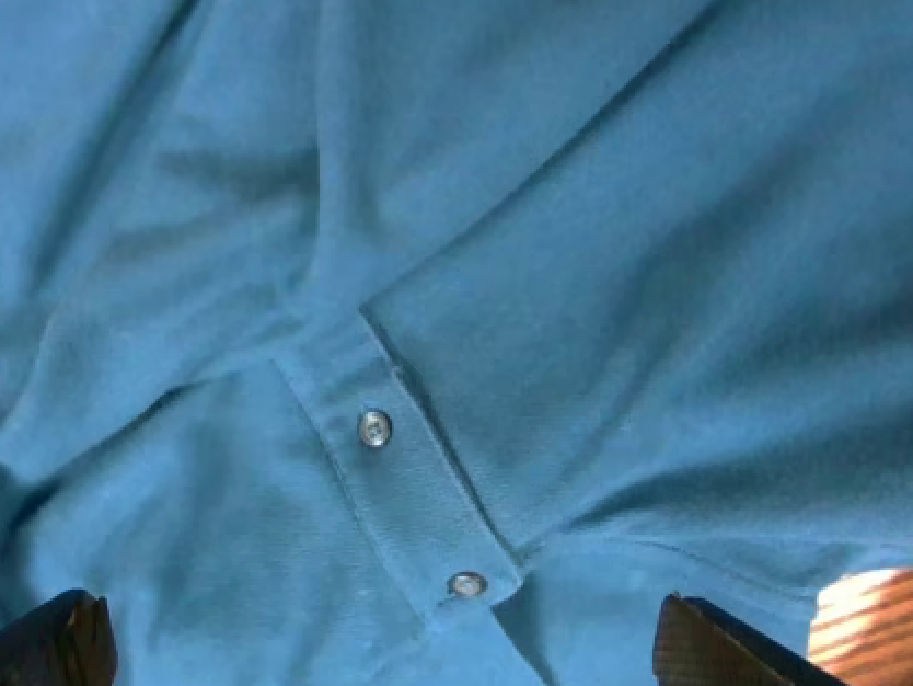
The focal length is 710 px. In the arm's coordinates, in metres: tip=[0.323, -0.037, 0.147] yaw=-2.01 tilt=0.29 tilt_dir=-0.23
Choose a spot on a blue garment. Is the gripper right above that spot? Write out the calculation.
Blue garment: at (640, 224)
Spot straight below the gripper: (410, 418)
Gap right in the picture ≈ 0.069 m
Gap up in the picture ≈ 0.061 m
Picture right, in the arm's axes = (cos(yaw), sin(yaw)) = (cos(-2.01), sin(-2.01)) = (-0.425, -0.905)
Picture up, in the arm's axes = (-sin(yaw), cos(yaw)) = (0.905, -0.425)
Move = gap right × picture right + gap up × picture up = 0.069 × (-0.425, -0.905) + 0.061 × (0.905, -0.425) = (0.026, -0.088) m
Goal = tip + move = (0.323, -0.037) + (0.026, -0.088) = (0.349, -0.125) m
Length of the move = √(0.026² + (-0.088)²) = 0.092 m
Lined up (within 0.02 m)? 0.092 ≥ 0.02, so no
